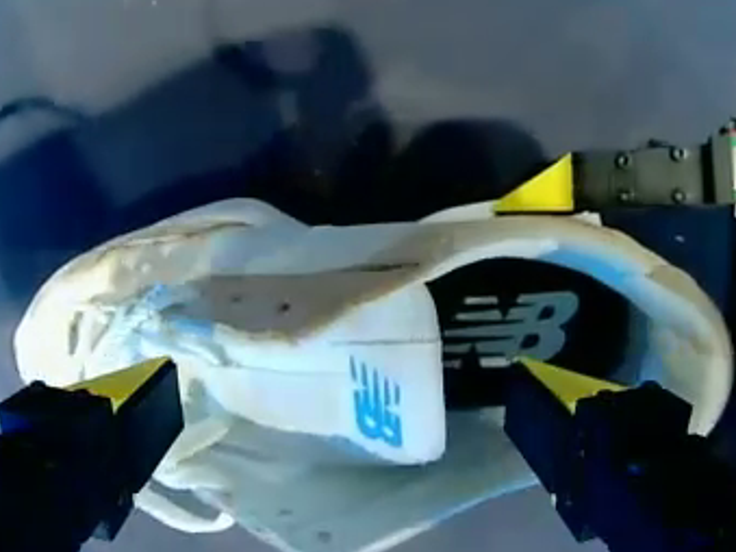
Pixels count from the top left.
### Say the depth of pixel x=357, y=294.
It's about 4.3 in away.

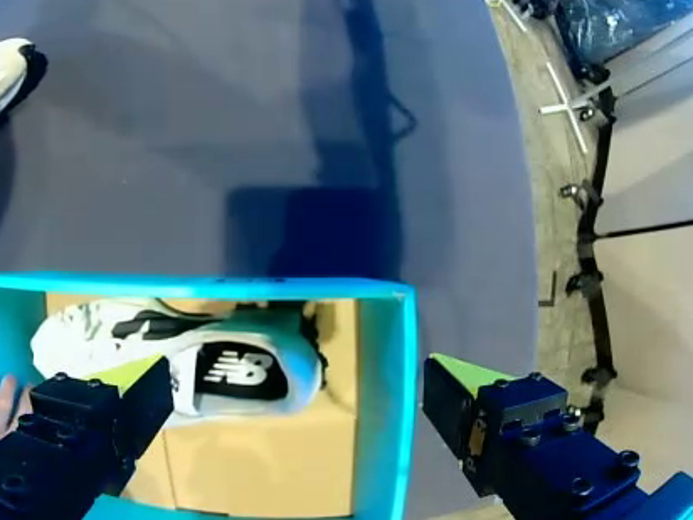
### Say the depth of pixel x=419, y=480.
It's about 14.8 in away.

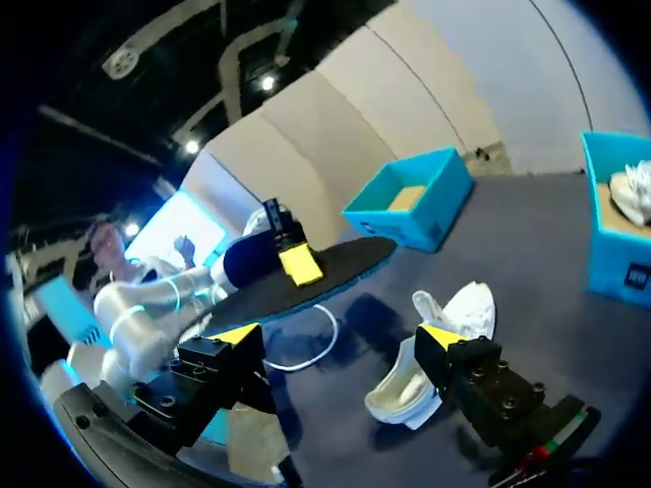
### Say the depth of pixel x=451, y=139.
It's about 72.4 in away.

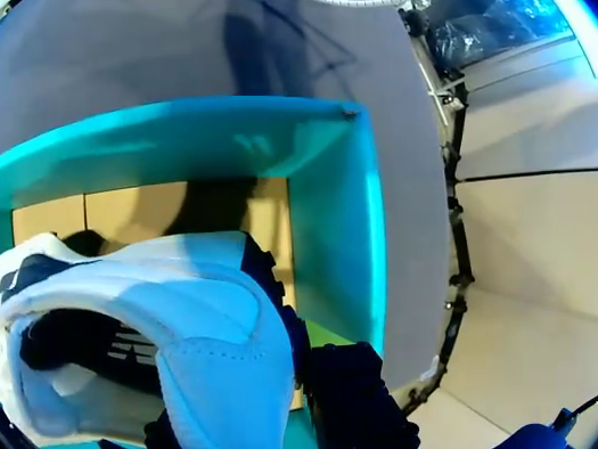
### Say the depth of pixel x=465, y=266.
It's about 52.9 in away.

